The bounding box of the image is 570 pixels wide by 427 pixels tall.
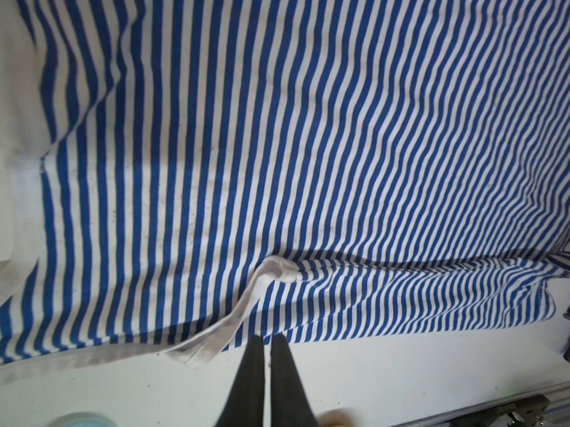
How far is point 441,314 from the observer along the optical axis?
0.873 ft

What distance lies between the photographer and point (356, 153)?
179 mm

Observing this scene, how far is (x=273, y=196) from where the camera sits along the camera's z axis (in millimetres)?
170

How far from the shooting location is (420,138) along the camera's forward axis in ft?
0.627

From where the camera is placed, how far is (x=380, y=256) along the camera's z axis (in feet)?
0.719

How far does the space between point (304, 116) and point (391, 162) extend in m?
0.078

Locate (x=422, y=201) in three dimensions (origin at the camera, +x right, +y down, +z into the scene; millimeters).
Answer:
(117, -9, 213)

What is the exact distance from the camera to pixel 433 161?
7.98 inches

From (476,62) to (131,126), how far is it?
0.240 metres

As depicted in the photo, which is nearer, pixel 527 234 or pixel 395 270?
pixel 395 270

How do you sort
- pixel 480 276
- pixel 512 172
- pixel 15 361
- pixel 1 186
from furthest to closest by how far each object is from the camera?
pixel 480 276 → pixel 512 172 → pixel 15 361 → pixel 1 186

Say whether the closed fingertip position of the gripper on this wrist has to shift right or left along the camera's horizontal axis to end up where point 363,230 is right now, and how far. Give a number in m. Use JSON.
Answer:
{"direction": "right", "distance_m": 0.072}

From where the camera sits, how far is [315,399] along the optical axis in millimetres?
260

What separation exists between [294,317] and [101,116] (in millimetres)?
192

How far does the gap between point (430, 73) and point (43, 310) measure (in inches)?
12.08

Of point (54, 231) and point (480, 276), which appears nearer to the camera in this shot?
point (54, 231)

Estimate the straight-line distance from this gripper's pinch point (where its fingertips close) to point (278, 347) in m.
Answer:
0.014

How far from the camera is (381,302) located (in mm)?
237

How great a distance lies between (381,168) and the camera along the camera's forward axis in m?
0.189

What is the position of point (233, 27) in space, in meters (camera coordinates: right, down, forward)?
(-0.029, -0.097, 0.131)

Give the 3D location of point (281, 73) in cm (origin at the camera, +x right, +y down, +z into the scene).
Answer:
(-0.3, -8.1, 14.6)

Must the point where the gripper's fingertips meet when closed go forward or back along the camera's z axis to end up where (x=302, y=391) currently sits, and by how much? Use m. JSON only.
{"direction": "back", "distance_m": 0.027}

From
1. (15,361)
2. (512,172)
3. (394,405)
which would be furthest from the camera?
(394,405)

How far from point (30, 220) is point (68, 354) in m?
0.099

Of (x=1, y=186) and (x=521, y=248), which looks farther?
(x=521, y=248)

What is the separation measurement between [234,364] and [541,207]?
0.332m

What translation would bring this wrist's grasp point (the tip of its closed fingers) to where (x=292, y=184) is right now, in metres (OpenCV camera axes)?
(0.012, -0.071, 0.078)
